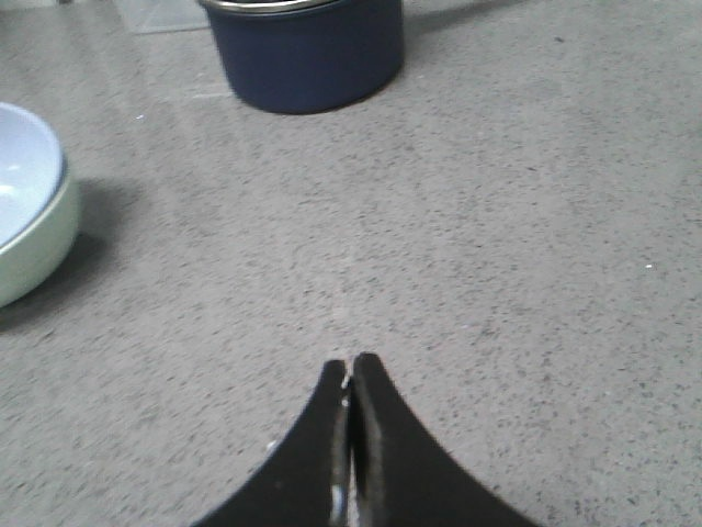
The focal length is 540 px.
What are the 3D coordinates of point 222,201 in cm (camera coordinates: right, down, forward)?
(-8.8, -3.5, 37.8)

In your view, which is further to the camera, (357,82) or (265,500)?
(357,82)

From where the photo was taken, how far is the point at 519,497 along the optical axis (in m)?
0.223

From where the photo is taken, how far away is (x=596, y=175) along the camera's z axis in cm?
34.6

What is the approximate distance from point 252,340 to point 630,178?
251 mm

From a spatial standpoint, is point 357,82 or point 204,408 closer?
point 204,408

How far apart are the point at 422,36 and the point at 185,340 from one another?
0.354 m

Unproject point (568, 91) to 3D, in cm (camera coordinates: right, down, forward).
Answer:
(16.7, -12.0, 41.1)

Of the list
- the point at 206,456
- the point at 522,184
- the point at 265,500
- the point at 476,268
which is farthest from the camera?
the point at 522,184

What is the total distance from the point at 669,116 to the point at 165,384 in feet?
1.206

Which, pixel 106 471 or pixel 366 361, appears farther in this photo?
pixel 106 471

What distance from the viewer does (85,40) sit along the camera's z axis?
0.592 meters

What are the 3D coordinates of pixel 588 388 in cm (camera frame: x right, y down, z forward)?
(11.1, 6.3, 25.2)

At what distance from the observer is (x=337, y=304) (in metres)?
0.303

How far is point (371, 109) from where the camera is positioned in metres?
0.430

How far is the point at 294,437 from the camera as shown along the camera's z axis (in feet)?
0.268

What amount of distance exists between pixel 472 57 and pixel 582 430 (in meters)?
0.332

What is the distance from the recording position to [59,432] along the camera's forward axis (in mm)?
273

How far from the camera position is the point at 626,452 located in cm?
23.0

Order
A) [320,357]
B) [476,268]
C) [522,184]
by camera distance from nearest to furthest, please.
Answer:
[320,357] → [476,268] → [522,184]

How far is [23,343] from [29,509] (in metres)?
0.103

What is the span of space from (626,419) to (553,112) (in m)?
0.237

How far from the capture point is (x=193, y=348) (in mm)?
296
